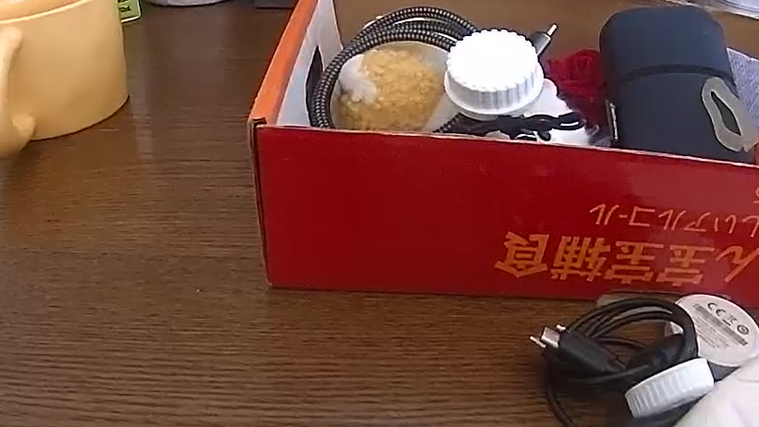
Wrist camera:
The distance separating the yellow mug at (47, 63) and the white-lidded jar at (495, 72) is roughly 24.0 cm.
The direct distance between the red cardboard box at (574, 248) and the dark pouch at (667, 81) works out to 13.6 cm.
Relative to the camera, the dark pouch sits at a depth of 31.7 cm.
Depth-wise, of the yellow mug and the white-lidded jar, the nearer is the white-lidded jar.
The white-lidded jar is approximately 3.9 cm in width.
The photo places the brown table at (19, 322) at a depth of 24.6 cm.
